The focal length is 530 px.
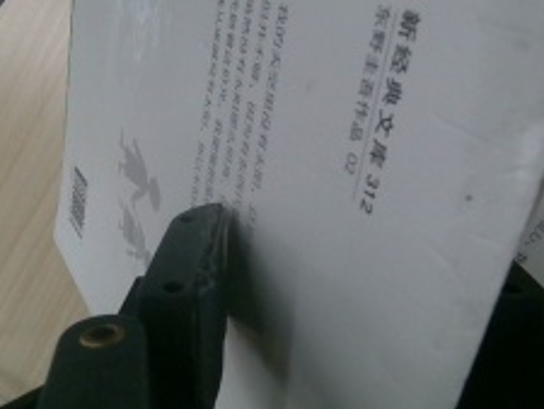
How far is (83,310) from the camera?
26.8 centimetres

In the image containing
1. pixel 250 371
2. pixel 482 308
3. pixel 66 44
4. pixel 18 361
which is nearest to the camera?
pixel 482 308

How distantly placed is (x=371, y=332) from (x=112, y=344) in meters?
0.04

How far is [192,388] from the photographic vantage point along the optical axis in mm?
77

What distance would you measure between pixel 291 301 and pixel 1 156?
0.950 ft

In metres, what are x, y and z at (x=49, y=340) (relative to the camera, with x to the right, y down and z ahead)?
(-0.116, 0.070, 0.269)

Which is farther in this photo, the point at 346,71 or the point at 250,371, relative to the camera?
the point at 250,371

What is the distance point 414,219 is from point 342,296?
1.9cm

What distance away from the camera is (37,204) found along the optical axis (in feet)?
0.98

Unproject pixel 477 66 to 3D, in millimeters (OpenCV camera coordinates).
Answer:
(24, -16, 63)

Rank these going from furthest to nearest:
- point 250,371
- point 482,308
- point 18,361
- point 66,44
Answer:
point 66,44, point 18,361, point 250,371, point 482,308

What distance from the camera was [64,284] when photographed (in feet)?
0.91

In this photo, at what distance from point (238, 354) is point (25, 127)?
0.883ft

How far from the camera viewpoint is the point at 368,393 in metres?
0.08

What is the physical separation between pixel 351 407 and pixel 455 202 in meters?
0.04

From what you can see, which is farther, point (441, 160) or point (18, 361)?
point (18, 361)

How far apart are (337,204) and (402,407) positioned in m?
0.03

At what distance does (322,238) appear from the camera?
8.5cm

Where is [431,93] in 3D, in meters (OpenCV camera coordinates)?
(0.020, -0.014, 0.068)

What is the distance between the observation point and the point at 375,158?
0.247ft

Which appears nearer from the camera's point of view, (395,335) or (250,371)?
(395,335)

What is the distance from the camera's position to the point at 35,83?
1.080 ft

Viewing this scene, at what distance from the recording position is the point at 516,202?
0.06 meters
